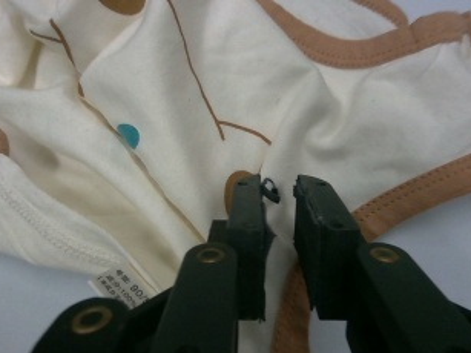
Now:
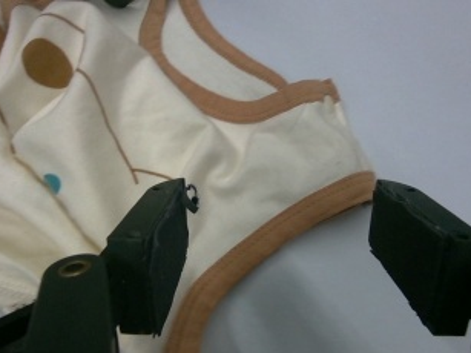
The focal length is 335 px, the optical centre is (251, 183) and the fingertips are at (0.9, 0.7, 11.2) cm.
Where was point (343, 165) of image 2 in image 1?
out of view
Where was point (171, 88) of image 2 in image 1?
[264, 19]
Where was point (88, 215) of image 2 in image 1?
[172, 177]
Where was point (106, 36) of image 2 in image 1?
out of view
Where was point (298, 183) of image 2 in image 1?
[427, 149]
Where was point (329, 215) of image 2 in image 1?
[468, 192]
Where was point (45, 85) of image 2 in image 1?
[114, 9]
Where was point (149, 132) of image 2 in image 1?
[237, 75]
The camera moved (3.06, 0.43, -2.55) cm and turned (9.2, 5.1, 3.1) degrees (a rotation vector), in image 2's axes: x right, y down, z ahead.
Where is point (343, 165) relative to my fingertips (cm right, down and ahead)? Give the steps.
Same point in image 1: out of view, so can't triangulate
Depth by eye ≈ 16.4 cm
Right of the camera = (x - centre x) × depth / focal length = (343 - 251) × 16.4 / 335 = 4.5 cm
Down from the camera = (y - centre y) × depth / focal length = (165 - 183) × 16.4 / 335 = -0.9 cm
From the fingertips = (right, down, depth) - fingertips = (4.5, -0.9, 16.4) - (0.9, 0.7, 11.2) = (3.6, -1.6, 5.2) cm
Between the fingers? no
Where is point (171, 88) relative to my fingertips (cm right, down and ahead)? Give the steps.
Same point in image 1: (264, 19)
Lens distortion: small
With the camera's turn undone = (264, 19) rotated by (-9.2, -5.1, -3.1) degrees = (227, 81)
Disparity in x = 227 - 171 = 56 px
Pixels from centre = 227 - 251 = -24 px
Depth = (focal length × move right - pixels from centre × move ahead) / disparity = (335 × 3.06 - (-24) × (-2.55)) / 56 = (1025.1 - 61.2) / 56 = 963.9 / 56 = 17.2 cm
Right of the camera = (x - centre x) × depth / focal length = (171 - 251) × 17.2 / 335 = -4.1 cm
Down from the camera = (y - centre y) × depth / focal length = (88 - 183) × 17.2 / 335 = -4.9 cm
From the fingertips = (right, down, depth) - fingertips = (-4.1, -4.9, 17.2) - (0.9, 0.7, 11.2) = (-5.0, -5.6, 6.0) cm
Between the fingers? no
